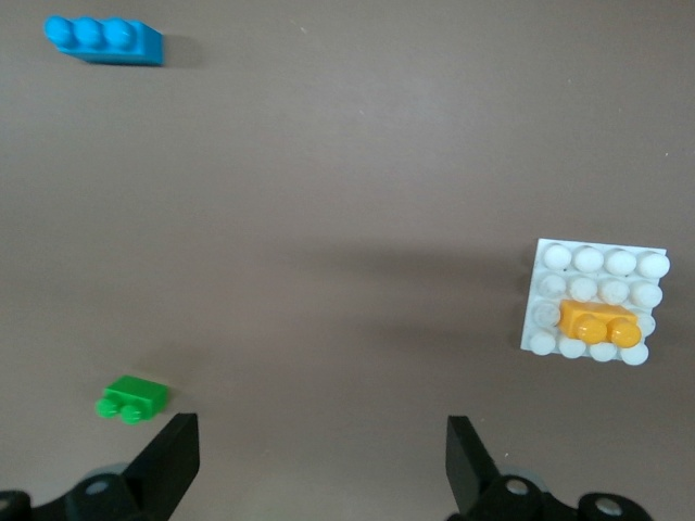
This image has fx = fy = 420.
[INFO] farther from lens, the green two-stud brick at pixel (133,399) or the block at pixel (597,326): The green two-stud brick
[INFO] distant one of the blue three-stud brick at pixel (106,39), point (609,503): The blue three-stud brick at pixel (106,39)
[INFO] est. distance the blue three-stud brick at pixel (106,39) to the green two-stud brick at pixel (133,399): 40.4 cm
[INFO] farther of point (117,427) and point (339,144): Point (117,427)
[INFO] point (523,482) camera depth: 10.5 cm
